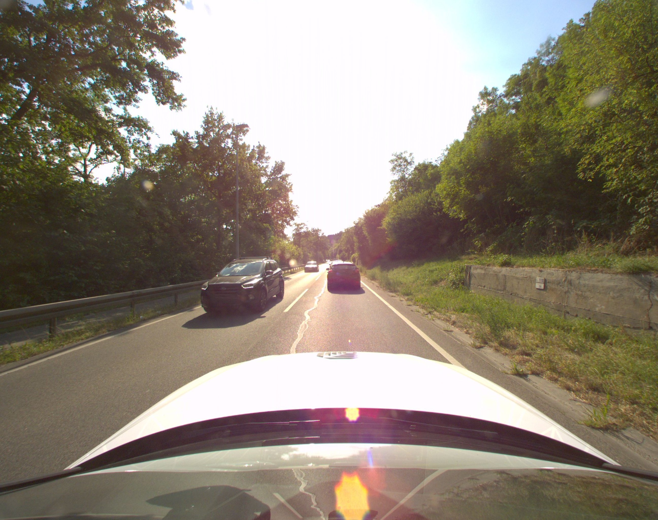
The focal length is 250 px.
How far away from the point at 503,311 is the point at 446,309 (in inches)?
58.5

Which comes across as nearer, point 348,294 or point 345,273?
point 348,294

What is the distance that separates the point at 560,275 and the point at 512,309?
121 cm

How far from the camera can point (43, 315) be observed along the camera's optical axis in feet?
16.1

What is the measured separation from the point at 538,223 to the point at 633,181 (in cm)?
306

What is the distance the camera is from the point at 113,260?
10.2 metres

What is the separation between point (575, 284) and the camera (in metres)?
4.94

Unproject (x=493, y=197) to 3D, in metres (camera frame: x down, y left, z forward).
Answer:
(-2.69, -7.13, 10.97)

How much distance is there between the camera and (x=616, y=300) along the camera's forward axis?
165 inches

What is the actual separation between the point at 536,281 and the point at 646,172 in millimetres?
3476

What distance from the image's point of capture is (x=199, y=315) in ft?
24.1

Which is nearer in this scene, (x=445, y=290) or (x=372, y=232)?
(x=445, y=290)

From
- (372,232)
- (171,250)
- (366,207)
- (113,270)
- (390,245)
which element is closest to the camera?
(113,270)

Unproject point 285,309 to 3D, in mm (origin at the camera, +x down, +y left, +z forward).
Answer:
(1610, 1547, 7881)

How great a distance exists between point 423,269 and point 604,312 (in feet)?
35.9

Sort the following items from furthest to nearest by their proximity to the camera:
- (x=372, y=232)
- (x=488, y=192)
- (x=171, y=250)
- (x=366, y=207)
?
1. (x=366, y=207)
2. (x=372, y=232)
3. (x=171, y=250)
4. (x=488, y=192)

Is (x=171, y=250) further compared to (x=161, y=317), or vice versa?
(x=171, y=250)

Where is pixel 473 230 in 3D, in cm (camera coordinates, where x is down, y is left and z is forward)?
(-152, -763, 1340)

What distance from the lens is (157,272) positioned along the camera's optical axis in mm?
12946

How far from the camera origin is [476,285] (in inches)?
332

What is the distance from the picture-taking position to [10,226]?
6.77 m

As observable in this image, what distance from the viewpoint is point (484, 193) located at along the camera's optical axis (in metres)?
12.2

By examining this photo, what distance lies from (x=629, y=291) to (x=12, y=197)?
15.1 m
